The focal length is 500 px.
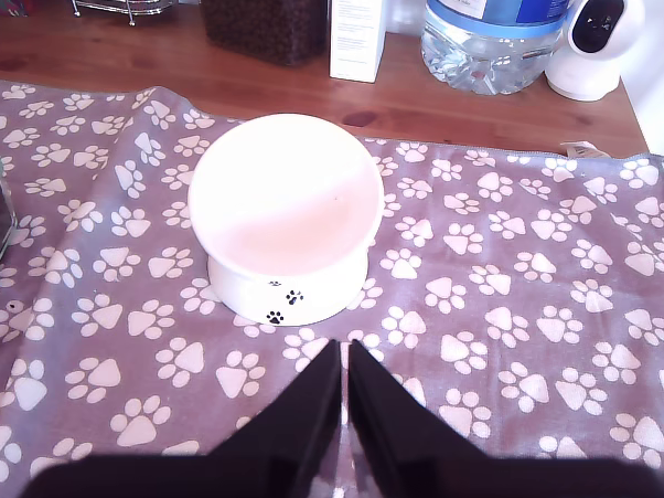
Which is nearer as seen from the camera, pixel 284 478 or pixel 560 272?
pixel 284 478

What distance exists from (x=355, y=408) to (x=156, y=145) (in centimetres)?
42.2

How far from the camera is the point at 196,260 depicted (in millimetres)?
385

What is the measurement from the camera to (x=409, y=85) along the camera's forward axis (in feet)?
1.921

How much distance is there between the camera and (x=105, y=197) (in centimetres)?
40.1

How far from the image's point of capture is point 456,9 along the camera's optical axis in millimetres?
518

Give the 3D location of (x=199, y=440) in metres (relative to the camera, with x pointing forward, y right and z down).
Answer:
(0.292, -0.077, 0.111)

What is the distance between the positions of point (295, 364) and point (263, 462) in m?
0.276

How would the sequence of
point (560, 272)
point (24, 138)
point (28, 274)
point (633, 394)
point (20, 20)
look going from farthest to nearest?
1. point (20, 20)
2. point (24, 138)
3. point (560, 272)
4. point (28, 274)
5. point (633, 394)

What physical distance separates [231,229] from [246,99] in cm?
24.9

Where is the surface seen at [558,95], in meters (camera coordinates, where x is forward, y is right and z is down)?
(0.585, 0.265, -0.179)

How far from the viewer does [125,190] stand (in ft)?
1.379

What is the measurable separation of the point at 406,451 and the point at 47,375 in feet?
0.978

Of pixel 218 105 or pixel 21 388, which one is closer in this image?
pixel 21 388

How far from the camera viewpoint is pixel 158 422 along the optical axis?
11.74 inches

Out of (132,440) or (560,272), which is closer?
(132,440)

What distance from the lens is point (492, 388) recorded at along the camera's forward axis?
32.2 centimetres

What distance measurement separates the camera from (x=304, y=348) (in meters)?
0.336

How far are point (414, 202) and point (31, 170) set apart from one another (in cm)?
34.0

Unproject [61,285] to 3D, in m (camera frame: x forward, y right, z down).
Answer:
(0.339, -0.182, 0.025)

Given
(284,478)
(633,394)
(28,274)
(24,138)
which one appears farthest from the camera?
(24,138)

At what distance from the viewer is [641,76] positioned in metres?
0.658

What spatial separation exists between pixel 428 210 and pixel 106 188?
0.268m
